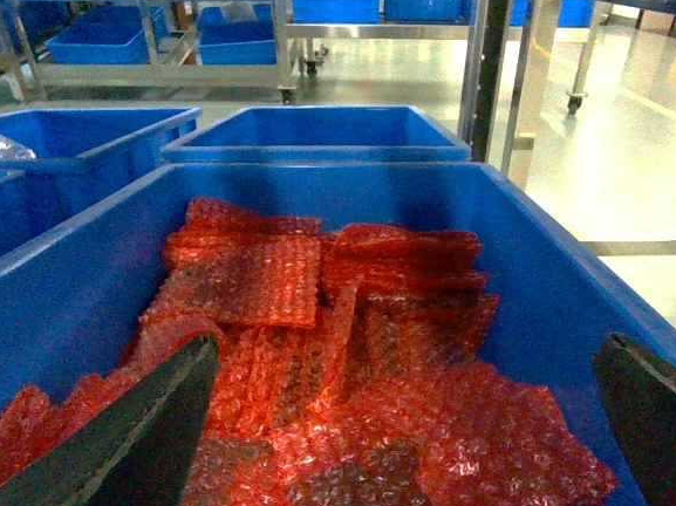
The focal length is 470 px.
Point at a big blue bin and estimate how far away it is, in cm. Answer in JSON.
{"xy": [5, 228], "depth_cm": 46.1}
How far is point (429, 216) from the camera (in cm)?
51.7
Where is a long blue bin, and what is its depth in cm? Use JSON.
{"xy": [275, 135], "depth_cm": 94.2}
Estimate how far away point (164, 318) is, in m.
0.360
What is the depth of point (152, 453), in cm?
7.4
